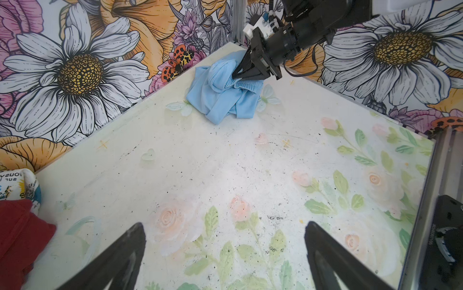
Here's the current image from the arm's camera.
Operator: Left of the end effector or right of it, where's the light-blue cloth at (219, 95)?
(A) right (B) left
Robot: (B) left
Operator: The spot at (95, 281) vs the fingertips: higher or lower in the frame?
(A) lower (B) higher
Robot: (A) lower
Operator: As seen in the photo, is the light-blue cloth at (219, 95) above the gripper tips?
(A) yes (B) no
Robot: (A) yes
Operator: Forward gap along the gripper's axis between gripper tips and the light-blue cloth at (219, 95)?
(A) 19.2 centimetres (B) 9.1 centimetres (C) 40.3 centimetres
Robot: (C) 40.3 centimetres
